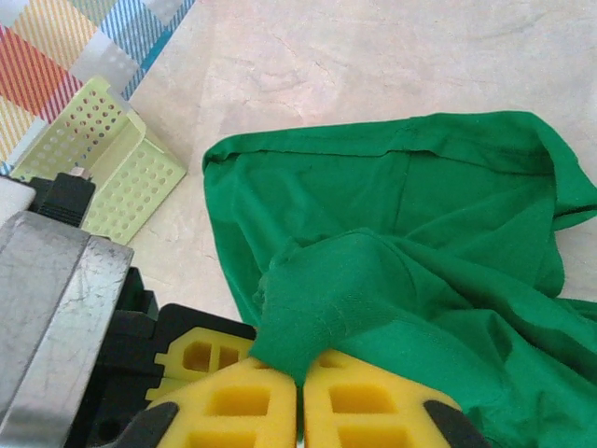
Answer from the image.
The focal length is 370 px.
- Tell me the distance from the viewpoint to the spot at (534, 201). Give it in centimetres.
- 24.5 centimetres
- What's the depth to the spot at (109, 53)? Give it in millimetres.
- 619 millimetres
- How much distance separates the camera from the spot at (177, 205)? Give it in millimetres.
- 462 millimetres
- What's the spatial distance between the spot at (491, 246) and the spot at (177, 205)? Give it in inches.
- 14.1 inches
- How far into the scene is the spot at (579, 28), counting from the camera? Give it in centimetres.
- 31.2 centimetres
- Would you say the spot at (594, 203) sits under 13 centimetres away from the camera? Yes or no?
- no
